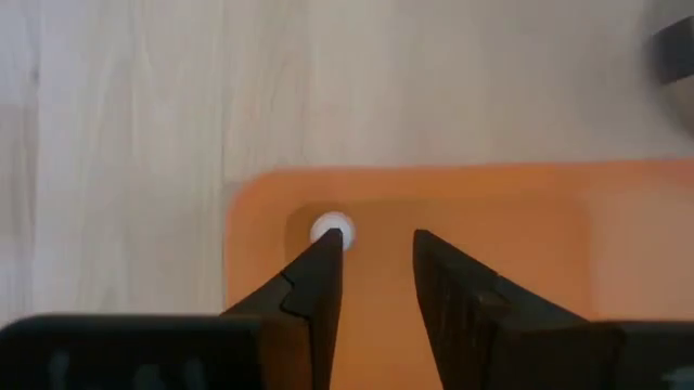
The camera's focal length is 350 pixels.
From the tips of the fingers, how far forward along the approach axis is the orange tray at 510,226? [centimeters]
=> The orange tray at 510,226 is 7.7 cm ahead.
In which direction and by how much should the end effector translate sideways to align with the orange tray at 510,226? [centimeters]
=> Roughly 7.8 cm to the right for the orange tray at 510,226.
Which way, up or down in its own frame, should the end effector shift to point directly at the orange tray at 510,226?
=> In the gripper frame, the vertical direction toward the orange tray at 510,226 is down.
